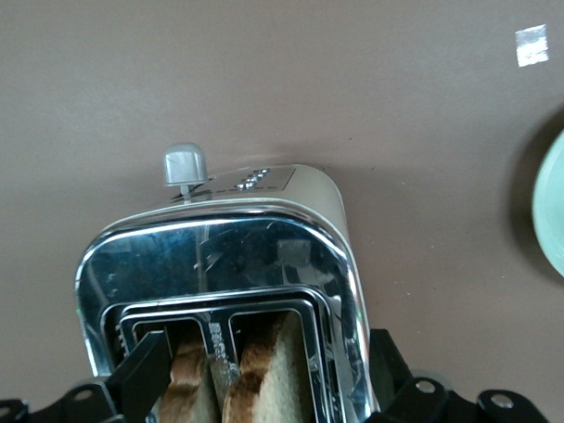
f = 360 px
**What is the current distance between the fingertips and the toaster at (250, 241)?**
46 mm

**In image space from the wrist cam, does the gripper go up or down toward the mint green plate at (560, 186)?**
up

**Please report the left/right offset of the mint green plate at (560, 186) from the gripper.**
251 mm to the right

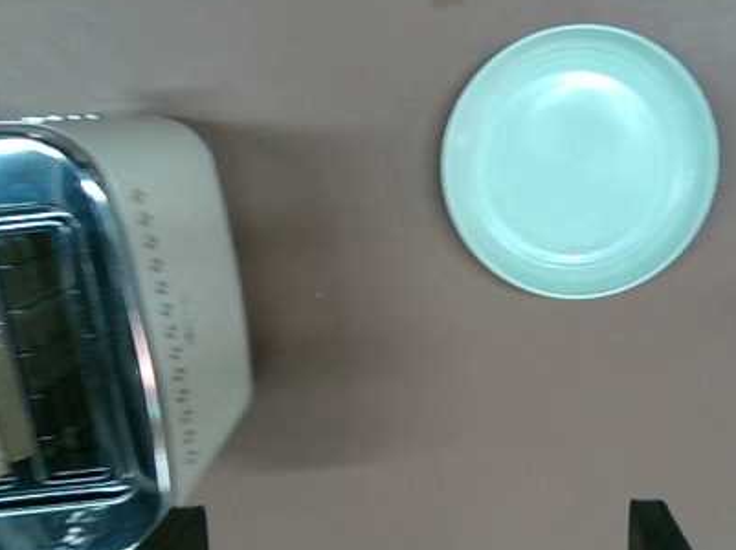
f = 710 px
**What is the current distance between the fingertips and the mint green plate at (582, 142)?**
404 mm

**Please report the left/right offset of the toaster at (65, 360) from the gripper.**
221 mm to the left

